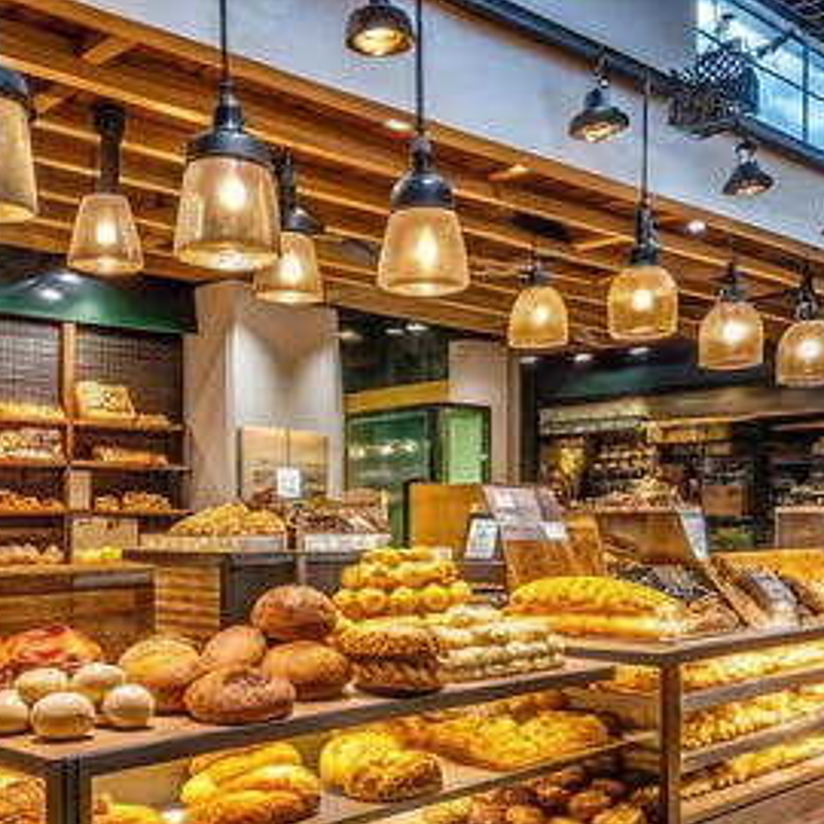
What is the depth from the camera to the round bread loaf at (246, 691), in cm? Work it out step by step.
Opposite edges: (183, 696), (296, 695)
Actual size parallel to the image plane ≈ 26.8 cm
Apparent size = √((296 − 183)² + (696 − 695)²) = 113 px
Focal length ≈ 1050 px
Depth = focal length × actual size ÷ apparent size = 1050 × 26.8 ÷ 113 = 249.0 cm
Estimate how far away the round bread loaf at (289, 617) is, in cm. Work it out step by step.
Opposite edges: (250, 618), (339, 616)
Actual size parallel to the image plane ≈ 25.0 cm
Apparent size = √((339 − 250)² + (618 − 616)²) = 89 px
Depth = focal length × actual size ÷ apparent size = 1050 × 25.0 ÷ 89 = 294.9 cm
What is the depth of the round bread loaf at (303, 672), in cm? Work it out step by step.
Opposite edges: (258, 666), (350, 666)
Actual size parallel to the image plane ≈ 24.2 cm
Apparent size = 350 − 258 = 92 px
Depth = focal length × actual size ÷ apparent size = 1050 × 24.2 ÷ 92 = 276.2 cm
